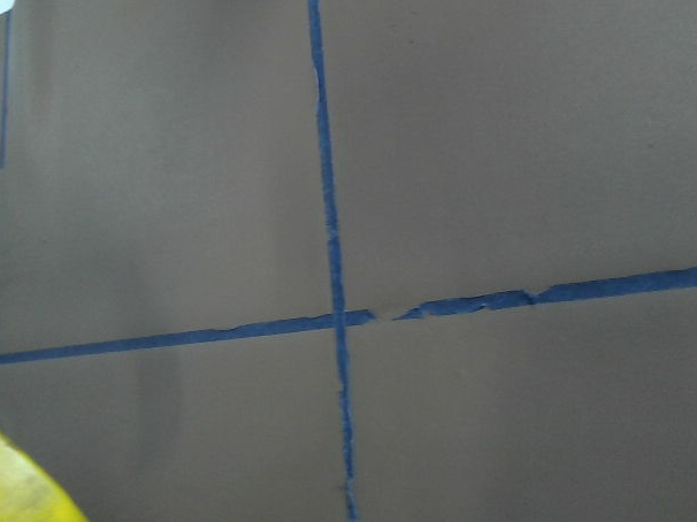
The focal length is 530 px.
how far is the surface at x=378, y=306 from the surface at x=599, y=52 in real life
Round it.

The distance is about 8 in.

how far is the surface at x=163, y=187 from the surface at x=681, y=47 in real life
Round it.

The distance is about 15 in.

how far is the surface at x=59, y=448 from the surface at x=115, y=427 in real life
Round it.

The distance is about 3 in.

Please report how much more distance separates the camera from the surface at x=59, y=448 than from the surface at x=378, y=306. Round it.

Close to 5 in.

